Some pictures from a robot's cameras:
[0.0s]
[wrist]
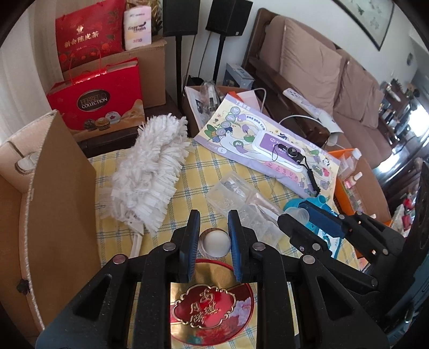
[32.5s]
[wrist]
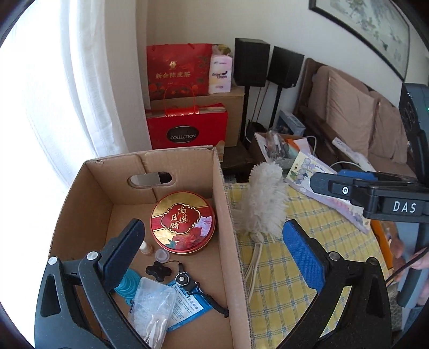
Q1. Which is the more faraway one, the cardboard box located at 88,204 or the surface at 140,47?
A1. the surface at 140,47

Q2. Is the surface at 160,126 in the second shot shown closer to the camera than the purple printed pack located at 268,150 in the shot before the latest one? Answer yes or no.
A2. no

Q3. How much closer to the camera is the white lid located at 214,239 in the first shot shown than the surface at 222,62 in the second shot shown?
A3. 44.2cm

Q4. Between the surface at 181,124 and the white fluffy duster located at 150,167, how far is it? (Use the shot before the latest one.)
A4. roughly 9.6cm

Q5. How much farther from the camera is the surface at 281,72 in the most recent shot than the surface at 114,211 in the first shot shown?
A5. 54.6cm

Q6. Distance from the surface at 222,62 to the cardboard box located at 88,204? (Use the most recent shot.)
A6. roughly 63.6cm

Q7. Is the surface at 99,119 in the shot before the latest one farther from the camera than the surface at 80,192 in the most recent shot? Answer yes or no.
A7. yes

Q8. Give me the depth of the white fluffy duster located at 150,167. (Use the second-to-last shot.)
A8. roughly 20.5cm

